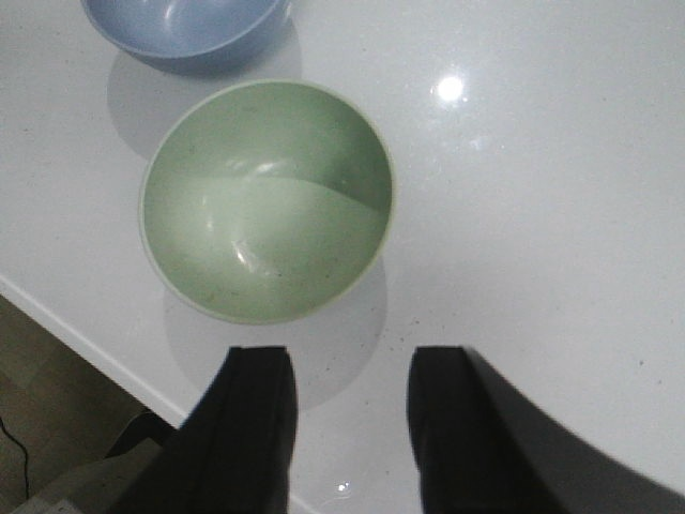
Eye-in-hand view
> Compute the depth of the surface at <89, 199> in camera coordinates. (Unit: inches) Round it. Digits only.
14
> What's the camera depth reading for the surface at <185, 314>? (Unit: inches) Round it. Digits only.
13
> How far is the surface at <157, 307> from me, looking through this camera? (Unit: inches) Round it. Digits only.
13
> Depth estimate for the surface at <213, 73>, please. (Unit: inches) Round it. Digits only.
13
